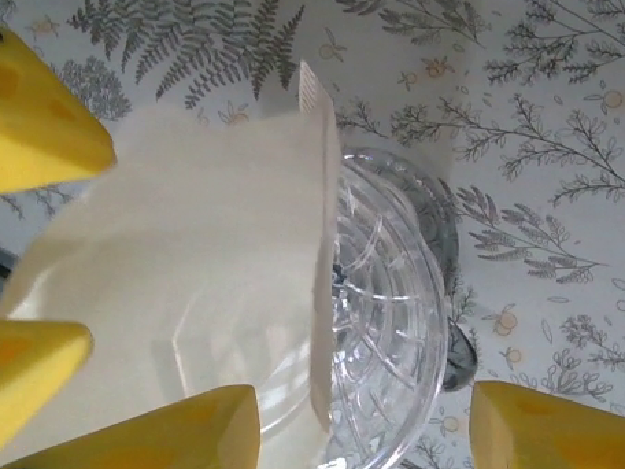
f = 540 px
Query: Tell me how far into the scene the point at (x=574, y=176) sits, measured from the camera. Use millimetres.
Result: 277
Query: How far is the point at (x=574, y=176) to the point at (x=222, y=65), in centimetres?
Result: 21.5
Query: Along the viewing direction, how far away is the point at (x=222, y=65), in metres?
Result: 0.327
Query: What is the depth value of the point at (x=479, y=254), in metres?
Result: 0.296
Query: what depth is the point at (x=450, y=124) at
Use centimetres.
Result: 29.3
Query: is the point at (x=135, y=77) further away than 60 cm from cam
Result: No.
